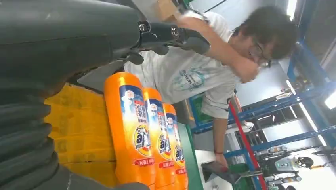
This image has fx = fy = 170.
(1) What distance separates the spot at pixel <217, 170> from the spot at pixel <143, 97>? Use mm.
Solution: That's roughly 534mm.
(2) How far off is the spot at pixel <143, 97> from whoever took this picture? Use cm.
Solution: Somewhere near 42.5cm.
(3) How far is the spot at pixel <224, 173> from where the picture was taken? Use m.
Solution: The spot at pixel <224, 173> sits about 0.756m away.
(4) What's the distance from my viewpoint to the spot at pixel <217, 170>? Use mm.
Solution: Close to 748mm.
